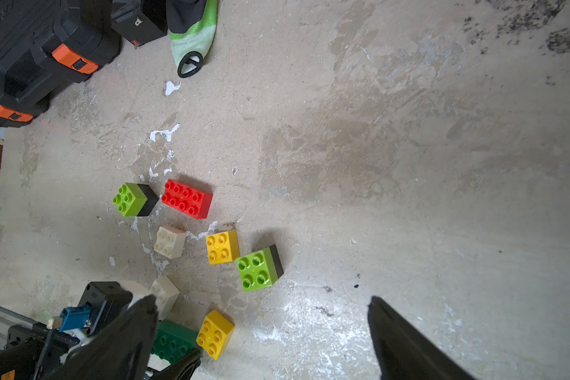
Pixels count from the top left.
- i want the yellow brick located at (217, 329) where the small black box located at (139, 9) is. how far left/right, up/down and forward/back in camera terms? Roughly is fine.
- Left by 119 mm, up by 379 mm, forward by 57 mm
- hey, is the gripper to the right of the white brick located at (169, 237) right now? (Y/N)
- Y
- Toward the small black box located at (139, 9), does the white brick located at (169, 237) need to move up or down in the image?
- Up
